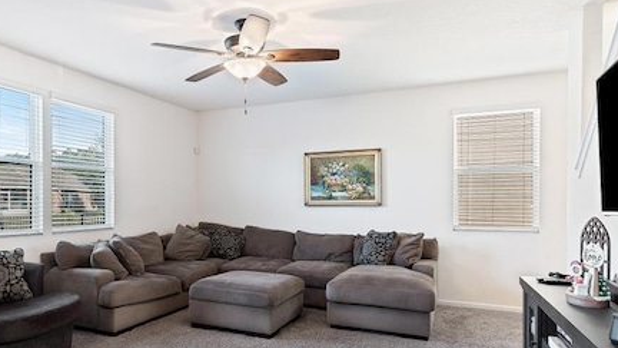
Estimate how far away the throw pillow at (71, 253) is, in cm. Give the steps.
Edge pixels: (54, 253), (91, 253)
Real size ~ 36.4 cm
Size in the image = 91 - 54 = 37 px
Focal length ~ 430 px
Depth = focal length * real size / size in the image = 430 * 36.4 / 37 = 423.0 cm
